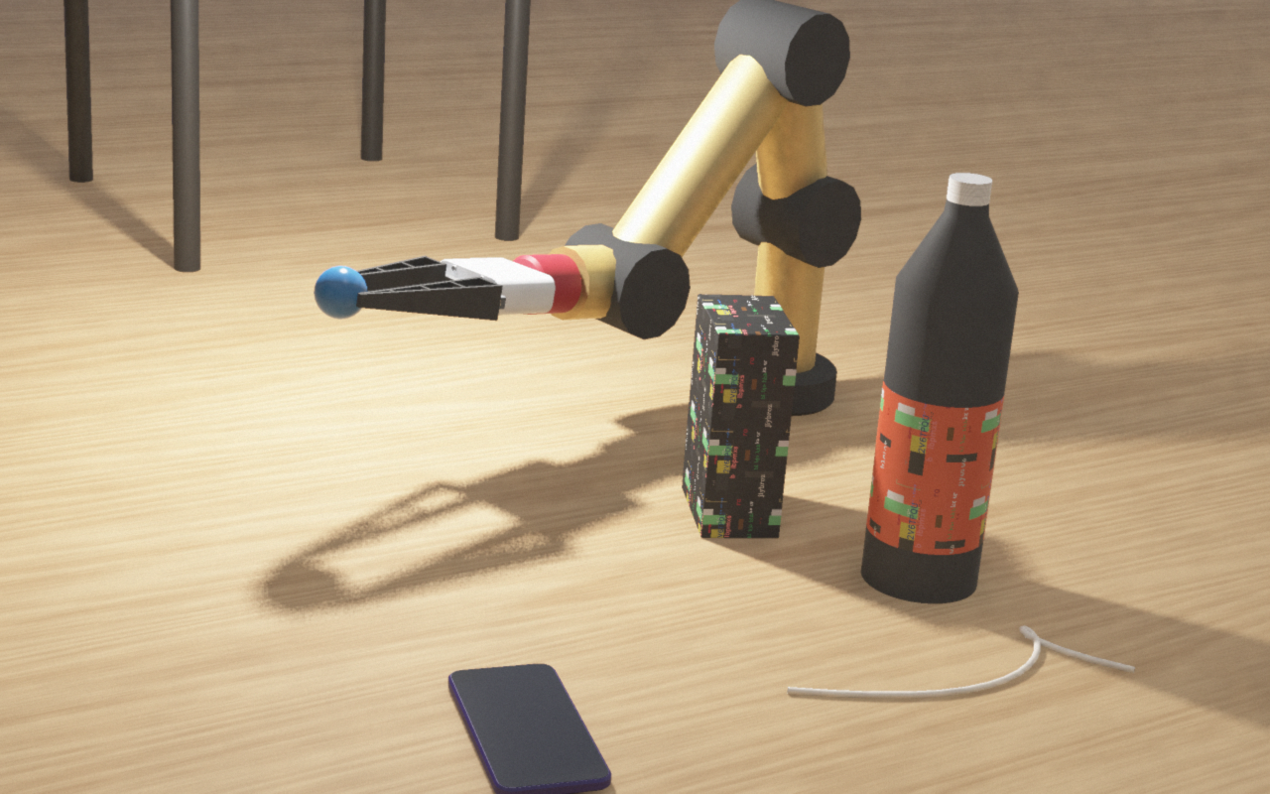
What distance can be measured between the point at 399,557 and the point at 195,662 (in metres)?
0.212

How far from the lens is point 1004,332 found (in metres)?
1.410

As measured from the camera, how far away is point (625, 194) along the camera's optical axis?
2515 mm

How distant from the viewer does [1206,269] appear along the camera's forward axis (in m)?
2.372

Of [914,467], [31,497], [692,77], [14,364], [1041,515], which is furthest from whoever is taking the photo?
[692,77]

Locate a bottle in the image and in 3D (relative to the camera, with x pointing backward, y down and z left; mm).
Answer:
(942, 405), at (-1414, 6, -218)

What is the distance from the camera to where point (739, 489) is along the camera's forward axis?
153.9cm

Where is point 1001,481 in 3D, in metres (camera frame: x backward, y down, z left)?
(-1.701, 0.072, -0.313)

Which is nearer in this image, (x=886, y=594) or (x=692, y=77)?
(x=886, y=594)

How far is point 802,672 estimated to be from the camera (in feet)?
4.446

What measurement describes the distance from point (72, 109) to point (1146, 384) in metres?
1.278

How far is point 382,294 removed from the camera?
1.484 m

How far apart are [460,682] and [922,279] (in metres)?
0.427

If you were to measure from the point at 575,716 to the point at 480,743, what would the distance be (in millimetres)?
70

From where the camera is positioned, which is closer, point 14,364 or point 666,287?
point 666,287

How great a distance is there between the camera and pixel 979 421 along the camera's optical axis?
142.4 centimetres

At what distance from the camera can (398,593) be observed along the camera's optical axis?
1.426 m

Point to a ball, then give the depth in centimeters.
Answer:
(338, 292), 147.1 centimeters

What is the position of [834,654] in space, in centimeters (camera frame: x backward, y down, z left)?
(-138.3, 17.9, -13.9)
